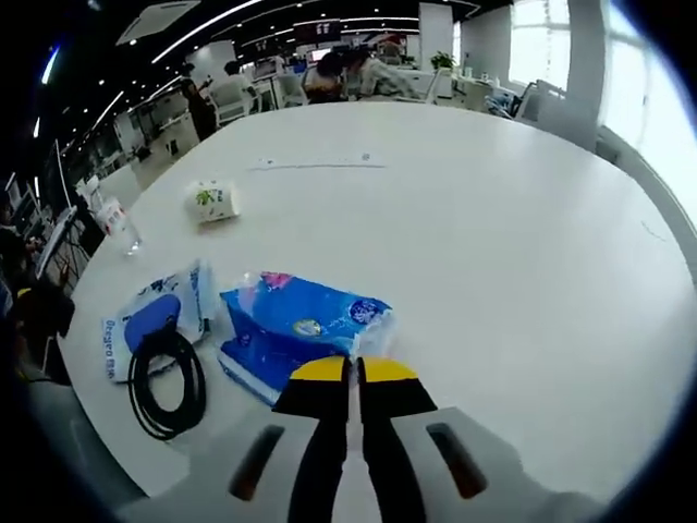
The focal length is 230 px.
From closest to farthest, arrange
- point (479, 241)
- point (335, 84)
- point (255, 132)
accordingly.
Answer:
point (479, 241) < point (255, 132) < point (335, 84)

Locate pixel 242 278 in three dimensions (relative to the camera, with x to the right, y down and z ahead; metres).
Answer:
(-0.125, 0.024, 0.238)

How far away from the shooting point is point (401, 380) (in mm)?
83

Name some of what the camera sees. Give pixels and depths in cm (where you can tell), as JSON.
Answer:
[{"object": "blue tissue pack", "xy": [300, 327], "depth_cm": 14.1}, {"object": "small water bottle", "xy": [120, 223]}, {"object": "small tissue packet", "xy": [212, 202], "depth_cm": 27.7}, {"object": "coiled black cable", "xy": [166, 376]}, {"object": "white table", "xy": [490, 240], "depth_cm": 24.6}, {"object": "white power strip", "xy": [316, 163], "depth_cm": 40.2}]

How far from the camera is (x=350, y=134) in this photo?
50.4cm

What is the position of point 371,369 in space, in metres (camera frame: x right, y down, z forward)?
(0.009, 0.050, 0.094)

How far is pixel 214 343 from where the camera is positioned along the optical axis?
0.609 ft

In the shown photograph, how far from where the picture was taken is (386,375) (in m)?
0.089

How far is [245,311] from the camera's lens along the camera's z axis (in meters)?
0.163

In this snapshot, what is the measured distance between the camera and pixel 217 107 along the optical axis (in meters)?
1.929

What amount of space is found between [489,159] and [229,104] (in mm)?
2785

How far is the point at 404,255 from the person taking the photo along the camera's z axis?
9.52 inches

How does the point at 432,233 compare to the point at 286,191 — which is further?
the point at 286,191

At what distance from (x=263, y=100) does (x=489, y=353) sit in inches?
147.08

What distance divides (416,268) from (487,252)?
0.304 ft

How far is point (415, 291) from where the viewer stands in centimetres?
21.2

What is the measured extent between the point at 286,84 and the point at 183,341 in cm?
281.3
